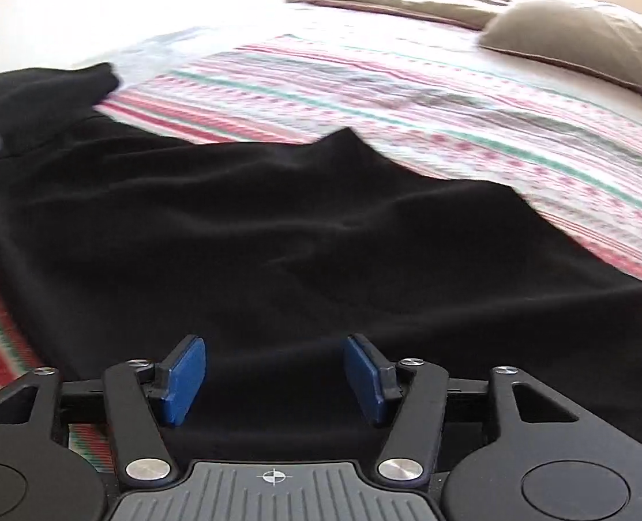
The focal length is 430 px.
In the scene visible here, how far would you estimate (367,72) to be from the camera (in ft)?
1.955

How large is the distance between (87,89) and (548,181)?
1.996ft

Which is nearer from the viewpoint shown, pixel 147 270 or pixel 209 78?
pixel 147 270

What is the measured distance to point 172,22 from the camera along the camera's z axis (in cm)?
152.3

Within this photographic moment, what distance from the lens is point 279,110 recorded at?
1.626 ft

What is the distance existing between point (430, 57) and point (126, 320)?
0.690 m

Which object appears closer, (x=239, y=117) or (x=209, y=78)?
(x=239, y=117)

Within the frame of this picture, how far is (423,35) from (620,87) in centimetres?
45.7

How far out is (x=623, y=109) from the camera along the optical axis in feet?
1.817

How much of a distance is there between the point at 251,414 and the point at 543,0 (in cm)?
100.8

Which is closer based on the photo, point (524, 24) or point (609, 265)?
point (609, 265)

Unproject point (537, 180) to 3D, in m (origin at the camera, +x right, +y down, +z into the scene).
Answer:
(0.207, -0.073, 0.365)

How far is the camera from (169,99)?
547mm

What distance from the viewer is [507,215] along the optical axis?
0.938 ft

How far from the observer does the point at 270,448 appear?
184 millimetres

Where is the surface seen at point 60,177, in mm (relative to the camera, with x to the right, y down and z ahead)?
(-240, -76, 341)

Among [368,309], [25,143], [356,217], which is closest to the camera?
[368,309]

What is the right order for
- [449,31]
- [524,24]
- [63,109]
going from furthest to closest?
1. [449,31]
2. [524,24]
3. [63,109]

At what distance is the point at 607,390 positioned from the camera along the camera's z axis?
194mm

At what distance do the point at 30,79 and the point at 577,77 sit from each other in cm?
97.7

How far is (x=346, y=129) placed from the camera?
14.71 inches

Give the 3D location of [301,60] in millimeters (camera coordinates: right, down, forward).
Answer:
(-27, -325, 646)

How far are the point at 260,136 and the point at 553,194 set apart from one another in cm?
29.9
